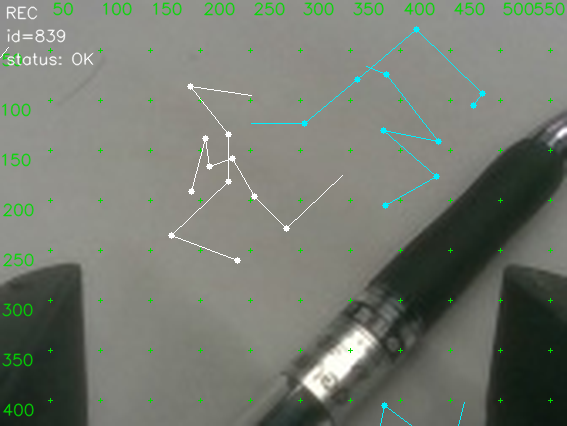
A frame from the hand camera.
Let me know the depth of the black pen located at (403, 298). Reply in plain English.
The distance between the lens and the black pen located at (403, 298) is 11.7cm.

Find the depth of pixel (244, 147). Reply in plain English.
Seen from the camera, pixel (244, 147) lies at a depth of 14.0cm.

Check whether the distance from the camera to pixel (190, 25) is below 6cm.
No.

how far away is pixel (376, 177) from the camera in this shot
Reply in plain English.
The distance from the camera to pixel (376, 177) comes out to 13.7cm.

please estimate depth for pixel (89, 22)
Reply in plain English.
Pixel (89, 22) appears at a camera distance of 15.5cm.

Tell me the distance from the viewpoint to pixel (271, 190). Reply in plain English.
Pixel (271, 190) sits 13.5cm from the camera.

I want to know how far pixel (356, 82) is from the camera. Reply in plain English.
From the viewpoint of this photo, pixel (356, 82) is 14.8cm away.

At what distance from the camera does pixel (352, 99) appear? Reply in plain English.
Pixel (352, 99) lies at roughly 14.6cm from the camera.

